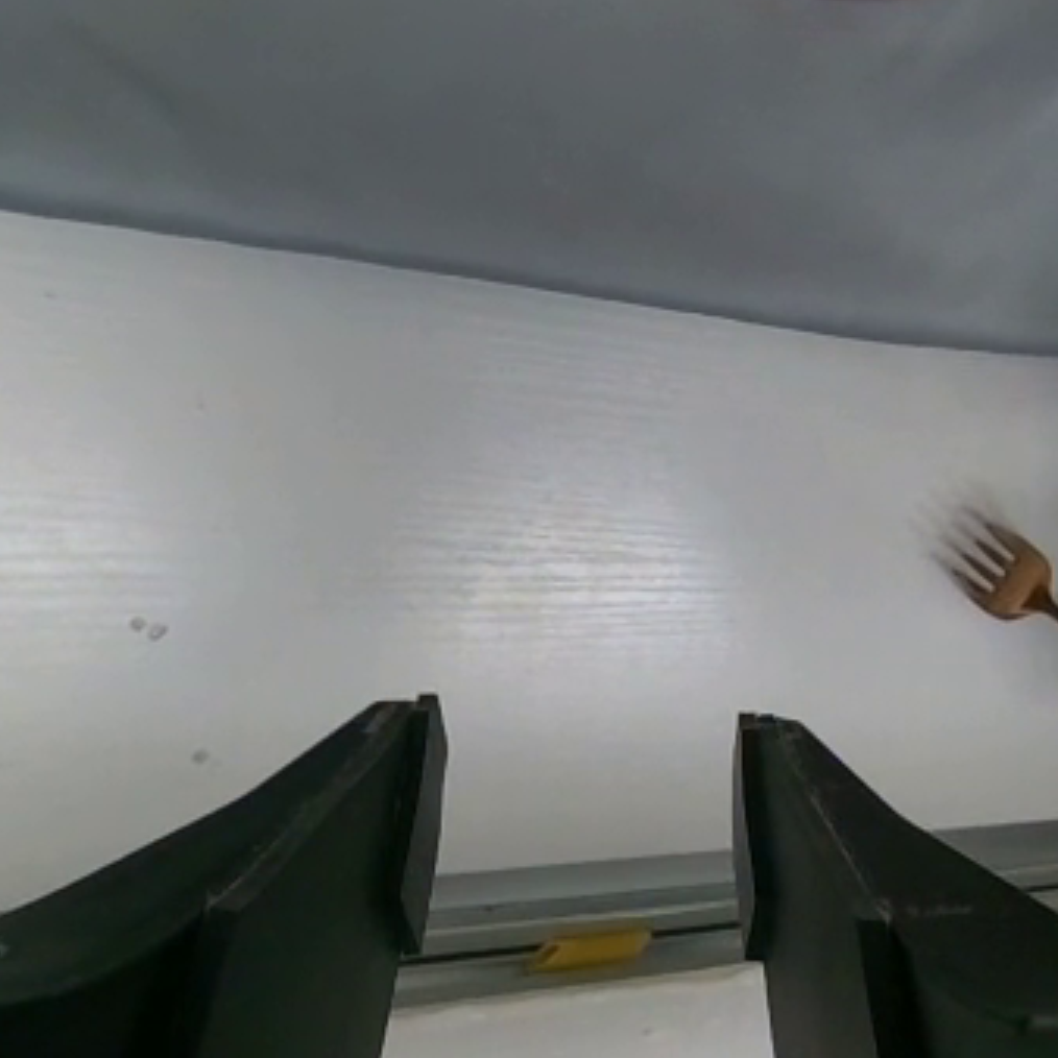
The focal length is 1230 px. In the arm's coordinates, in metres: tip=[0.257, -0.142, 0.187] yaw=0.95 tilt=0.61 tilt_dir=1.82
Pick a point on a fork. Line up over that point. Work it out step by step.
Fork: at (987, 558)
Where the gripper would land: (306, 388)
Error right in the picture ~ 0.215 m
Error up in the picture ~ -0.079 m
Picture right, in the arm's axes = (cos(yaw), sin(yaw)) = (cos(0.95), sin(0.95)) = (0.582, 0.813)
Picture up, in the arm's axes = (-sin(yaw), cos(yaw)) = (-0.813, 0.582)
Move = error right * picture right + error up * picture up = 0.215 * (0.582, 0.813) + (-0.079) * (-0.813, 0.582) = (0.189, 0.129) m
Target = tip + move = (0.257, -0.142) + (0.189, 0.129) = (0.446, -0.013) m
Length of the move = sqrt(0.189**2 + 0.129**2) = 0.229 m
Lined up before the move (within 0.02 m)? 0.229 >= 0.02, so no
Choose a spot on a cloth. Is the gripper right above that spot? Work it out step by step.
Cloth: at (452, 54)
Where the gripper would land: (306, 388)
Error right in the picture ~ 0.036 m
Error up in the picture ~ 0.074 m
Picture right, in the arm's axes = (cos(yaw), sin(yaw)) = (cos(0.95), sin(0.95)) = (0.582, 0.813)
Picture up, in the arm's axes = (-sin(yaw), cos(yaw)) = (-0.813, 0.582)
Move = error right * picture right + error up * picture up = 0.036 * (0.582, 0.813) + 0.074 * (-0.813, 0.582) = (-0.039, 0.072) m
Target = tip + move = (0.257, -0.142) + (-0.039, 0.072) = (0.218, -0.070) m
Length of the move = sqrt((-0.039)**2 + 0.072**2) = 0.082 m
Lined up (within 0.02 m)? 0.082 >= 0.02, so no
